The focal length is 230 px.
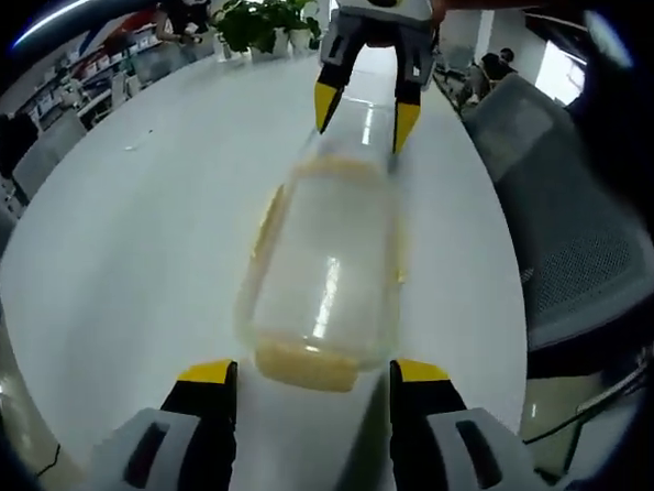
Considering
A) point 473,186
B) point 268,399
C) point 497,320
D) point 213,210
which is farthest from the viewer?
point 473,186

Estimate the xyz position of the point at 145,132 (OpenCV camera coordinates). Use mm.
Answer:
(-371, -238, 327)

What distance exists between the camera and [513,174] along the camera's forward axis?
257 mm

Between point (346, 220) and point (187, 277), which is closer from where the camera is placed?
point (187, 277)

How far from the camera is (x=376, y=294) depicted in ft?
0.536

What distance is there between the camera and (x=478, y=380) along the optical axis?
12.5cm

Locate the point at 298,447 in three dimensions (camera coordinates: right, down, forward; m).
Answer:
(-0.017, 0.124, 0.103)

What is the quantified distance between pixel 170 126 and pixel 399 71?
15.89 inches

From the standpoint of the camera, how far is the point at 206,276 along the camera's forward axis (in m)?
0.165

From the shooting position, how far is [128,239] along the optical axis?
18.2 cm

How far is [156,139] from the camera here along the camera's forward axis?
300 mm

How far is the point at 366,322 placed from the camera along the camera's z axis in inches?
5.97

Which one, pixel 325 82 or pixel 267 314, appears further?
pixel 325 82

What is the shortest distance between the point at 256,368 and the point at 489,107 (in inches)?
20.96

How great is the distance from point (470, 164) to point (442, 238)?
0.553 ft

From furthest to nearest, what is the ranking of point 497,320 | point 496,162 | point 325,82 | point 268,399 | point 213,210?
point 496,162, point 213,210, point 325,82, point 497,320, point 268,399

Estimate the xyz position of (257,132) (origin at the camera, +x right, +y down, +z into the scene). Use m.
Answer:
(-0.094, -0.156, 0.284)

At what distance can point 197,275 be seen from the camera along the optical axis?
0.541ft

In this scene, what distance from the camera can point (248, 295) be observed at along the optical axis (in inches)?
6.25

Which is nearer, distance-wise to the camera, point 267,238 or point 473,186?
point 267,238

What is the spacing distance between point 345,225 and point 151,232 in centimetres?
19.5

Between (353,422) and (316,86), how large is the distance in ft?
0.866

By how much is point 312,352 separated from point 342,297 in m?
0.044
